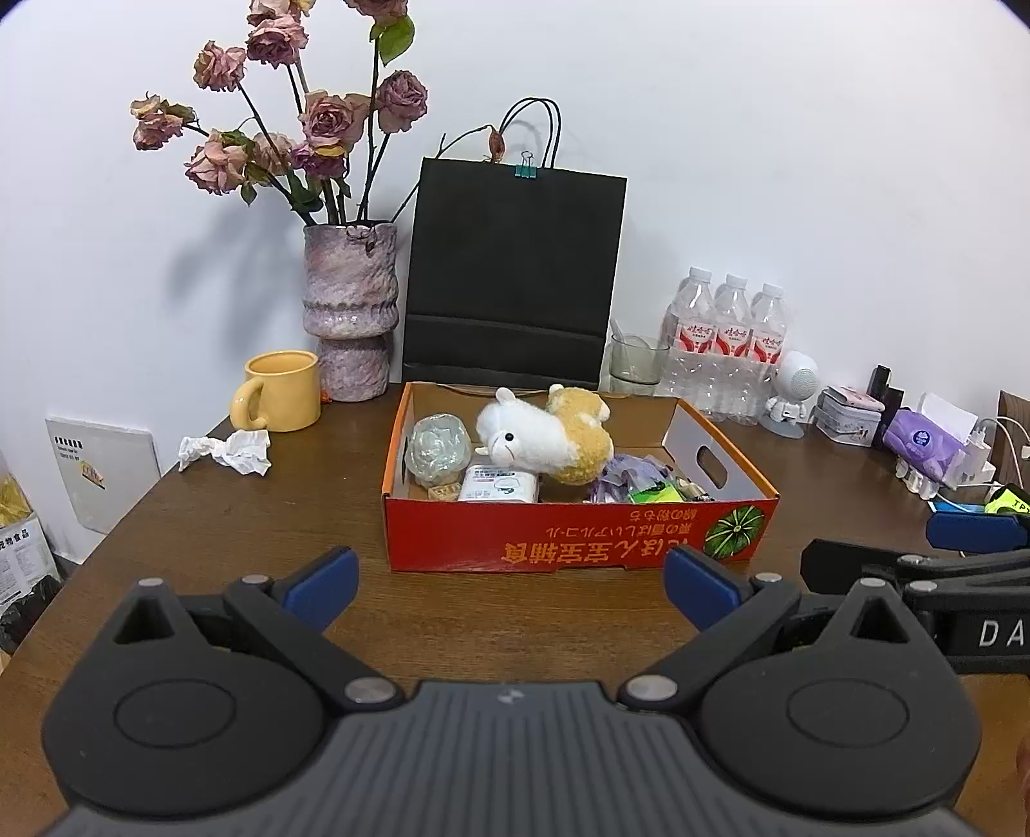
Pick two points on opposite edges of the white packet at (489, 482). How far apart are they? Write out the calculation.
Actual span ≈ 6.3 cm
Edges: (463, 482), (537, 484)
Span in pixels = √((537 − 463)² + (484 − 482)²) = 74 px
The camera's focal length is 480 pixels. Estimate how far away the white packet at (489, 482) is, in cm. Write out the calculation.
Distance = focal length × actual span ÷ span in pixels = 480 × 6.3 ÷ 74 = 40.9 cm
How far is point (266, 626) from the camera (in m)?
0.072
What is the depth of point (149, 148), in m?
0.384
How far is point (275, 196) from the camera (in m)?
0.609
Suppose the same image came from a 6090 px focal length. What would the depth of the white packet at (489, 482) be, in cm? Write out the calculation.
Distance = focal length × actual span ÷ span in pixels = 6090 × 6.3 ÷ 74 = 518.5 cm
